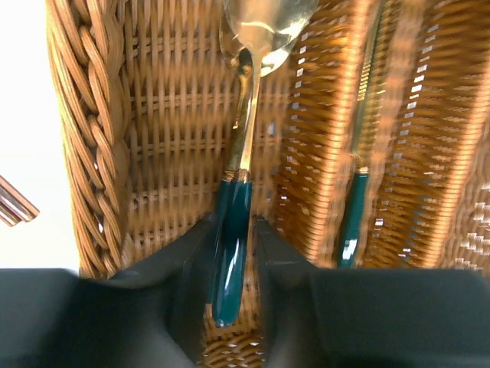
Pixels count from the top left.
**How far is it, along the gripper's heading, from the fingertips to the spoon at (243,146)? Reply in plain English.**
Measured along the approach axis, the fingertips are short of the spoon at (243,146) by 0.029 metres.

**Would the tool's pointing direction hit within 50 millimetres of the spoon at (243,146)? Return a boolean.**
true

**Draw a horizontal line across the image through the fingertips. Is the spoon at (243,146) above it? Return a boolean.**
True.

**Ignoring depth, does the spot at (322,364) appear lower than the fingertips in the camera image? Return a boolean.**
True.

